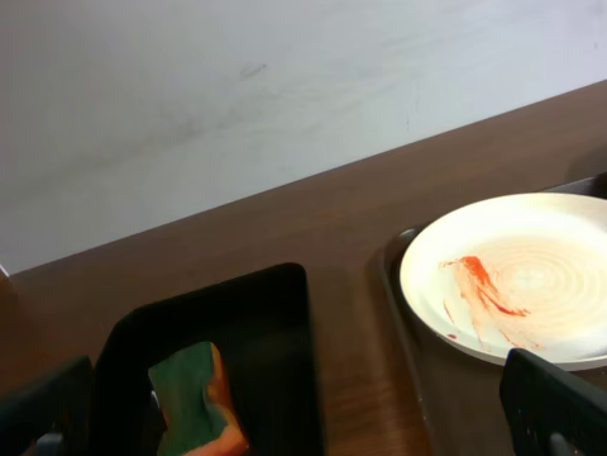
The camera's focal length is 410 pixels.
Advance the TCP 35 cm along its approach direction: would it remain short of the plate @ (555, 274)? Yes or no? No
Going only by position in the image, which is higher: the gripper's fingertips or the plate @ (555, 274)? The plate @ (555, 274)
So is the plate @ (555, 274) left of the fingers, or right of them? Right
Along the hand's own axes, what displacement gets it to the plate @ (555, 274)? Right by 19.2 cm / down by 9.3 cm / forward by 19.0 cm
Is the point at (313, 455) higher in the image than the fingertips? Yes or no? No
